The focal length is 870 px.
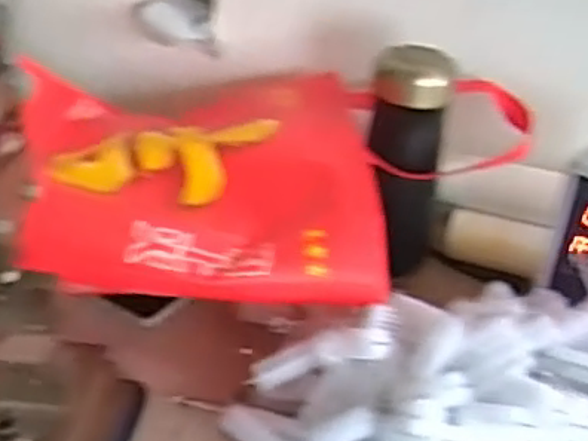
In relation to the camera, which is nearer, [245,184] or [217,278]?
[217,278]

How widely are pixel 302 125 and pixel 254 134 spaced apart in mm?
42

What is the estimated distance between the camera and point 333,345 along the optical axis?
1.877ft

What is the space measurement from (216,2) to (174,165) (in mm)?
260

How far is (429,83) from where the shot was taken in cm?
69.7

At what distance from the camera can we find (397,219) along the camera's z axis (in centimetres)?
81.3

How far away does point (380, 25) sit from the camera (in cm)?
86.0

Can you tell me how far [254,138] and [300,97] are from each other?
112 millimetres

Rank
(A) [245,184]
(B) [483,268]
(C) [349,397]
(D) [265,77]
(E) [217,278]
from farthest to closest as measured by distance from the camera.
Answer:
(D) [265,77] > (B) [483,268] > (A) [245,184] > (E) [217,278] > (C) [349,397]

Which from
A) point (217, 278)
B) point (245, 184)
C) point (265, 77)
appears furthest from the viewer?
point (265, 77)

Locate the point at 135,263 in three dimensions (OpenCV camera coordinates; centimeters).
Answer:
(-11.0, 3.0, 60.8)

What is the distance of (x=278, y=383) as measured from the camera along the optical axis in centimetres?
59.2

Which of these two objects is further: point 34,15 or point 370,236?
point 34,15

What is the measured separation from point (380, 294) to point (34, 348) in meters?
0.24

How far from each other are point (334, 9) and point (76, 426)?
495mm

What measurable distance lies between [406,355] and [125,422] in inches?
8.12

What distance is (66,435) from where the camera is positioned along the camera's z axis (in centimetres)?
56.6

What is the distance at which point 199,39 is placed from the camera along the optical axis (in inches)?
36.24

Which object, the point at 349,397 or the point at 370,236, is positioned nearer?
the point at 349,397

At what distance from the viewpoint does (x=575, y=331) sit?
58.7 centimetres

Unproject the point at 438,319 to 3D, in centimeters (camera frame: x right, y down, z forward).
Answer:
(9.8, 6.7, 58.5)

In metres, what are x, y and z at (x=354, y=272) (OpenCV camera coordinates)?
(0.043, 0.037, 0.625)

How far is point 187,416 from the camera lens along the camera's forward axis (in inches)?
25.24
